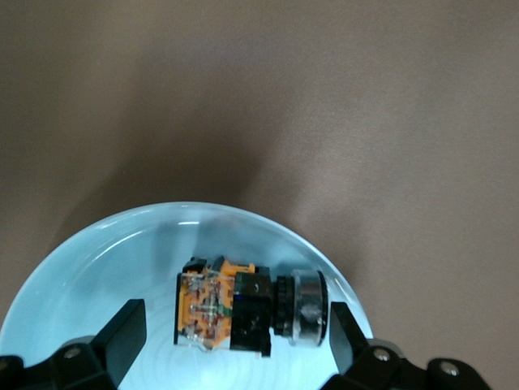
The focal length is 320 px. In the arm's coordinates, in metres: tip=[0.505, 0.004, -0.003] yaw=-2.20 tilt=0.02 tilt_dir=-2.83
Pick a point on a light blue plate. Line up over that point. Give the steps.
Light blue plate: at (98, 260)
Where the gripper would land: (240, 310)
Offset right in the image: about -0.071 m
Offset up in the image: about 0.029 m
Image right, in the arm's axes = (cos(yaw), sin(yaw)) = (cos(-2.20), sin(-2.20)) = (-0.589, -0.808)
Image up, in the arm's axes = (-sin(yaw), cos(yaw)) = (0.808, -0.589)
Move = offset right * image right + offset up * image up = -0.071 * (-0.589, -0.808) + 0.029 * (0.808, -0.589) = (0.065, 0.040) m
Target = tip + move = (0.505, 0.004) + (0.065, 0.040) = (0.570, 0.044) m
Distance to move = sqrt(0.065^2 + 0.040^2) = 0.076 m
Lined up before moving (within 0.02 m)? 0.076 >= 0.02, so no
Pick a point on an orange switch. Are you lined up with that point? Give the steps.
Orange switch: at (243, 306)
Where the gripper would land: (240, 310)
Offset right in the image: about 0.002 m
Offset up in the image: about 0.015 m
Image right, in the arm's axes = (cos(yaw), sin(yaw)) = (cos(-2.20), sin(-2.20)) = (-0.589, -0.808)
Image up, in the arm's axes = (-sin(yaw), cos(yaw)) = (0.808, -0.589)
Move = offset right * image right + offset up * image up = 0.002 * (-0.589, -0.808) + 0.015 * (0.808, -0.589) = (0.011, -0.010) m
Target = tip + move = (0.505, 0.004) + (0.011, -0.010) = (0.516, -0.006) m
Distance to move = sqrt(0.011^2 + (-0.010)^2) = 0.015 m
Lined up (within 0.02 m)? 0.015 < 0.02, so yes
